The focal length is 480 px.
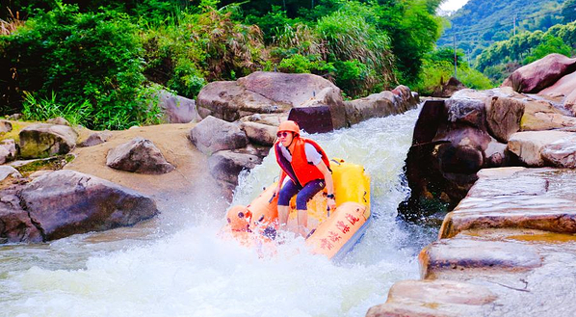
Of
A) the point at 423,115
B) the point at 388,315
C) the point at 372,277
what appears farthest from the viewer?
the point at 423,115

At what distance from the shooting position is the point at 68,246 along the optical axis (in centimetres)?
514

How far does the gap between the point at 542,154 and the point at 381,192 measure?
241cm

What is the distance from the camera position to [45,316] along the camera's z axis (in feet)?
10.3

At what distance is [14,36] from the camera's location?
8.30m

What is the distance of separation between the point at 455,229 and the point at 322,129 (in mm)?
6017

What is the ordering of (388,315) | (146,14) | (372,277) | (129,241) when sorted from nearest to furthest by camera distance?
(388,315), (372,277), (129,241), (146,14)

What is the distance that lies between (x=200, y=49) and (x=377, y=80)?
5607mm

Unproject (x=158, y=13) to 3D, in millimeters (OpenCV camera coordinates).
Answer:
(-3461, -3859, 12895)

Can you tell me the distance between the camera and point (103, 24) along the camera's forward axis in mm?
8612

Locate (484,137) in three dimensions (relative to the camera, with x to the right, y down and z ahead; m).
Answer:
(2.38, -0.26, 5.86)

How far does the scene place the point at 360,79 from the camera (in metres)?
13.5

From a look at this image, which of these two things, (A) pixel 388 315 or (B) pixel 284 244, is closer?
(A) pixel 388 315

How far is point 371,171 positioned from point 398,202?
0.57m

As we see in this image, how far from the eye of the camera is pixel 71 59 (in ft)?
27.8

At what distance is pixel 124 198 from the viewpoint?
5.86 meters

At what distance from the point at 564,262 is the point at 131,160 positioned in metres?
5.54

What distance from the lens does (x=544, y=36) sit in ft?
75.0

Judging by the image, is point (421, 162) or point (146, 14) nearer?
point (421, 162)

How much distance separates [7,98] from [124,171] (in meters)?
3.58

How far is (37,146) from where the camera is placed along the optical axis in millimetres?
6555

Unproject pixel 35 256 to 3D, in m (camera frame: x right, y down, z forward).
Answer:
(-2.48, 0.96, 4.73)

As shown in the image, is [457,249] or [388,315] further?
[457,249]
